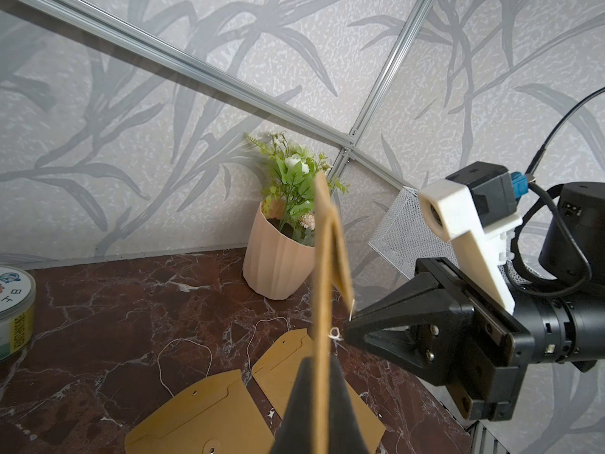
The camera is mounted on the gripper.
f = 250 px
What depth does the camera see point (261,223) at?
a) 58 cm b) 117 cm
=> a)
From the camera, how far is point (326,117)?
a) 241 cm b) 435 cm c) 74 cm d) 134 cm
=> c)
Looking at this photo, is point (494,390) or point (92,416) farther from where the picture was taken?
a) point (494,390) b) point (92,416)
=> b)
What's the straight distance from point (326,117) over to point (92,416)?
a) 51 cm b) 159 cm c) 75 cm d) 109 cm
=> c)
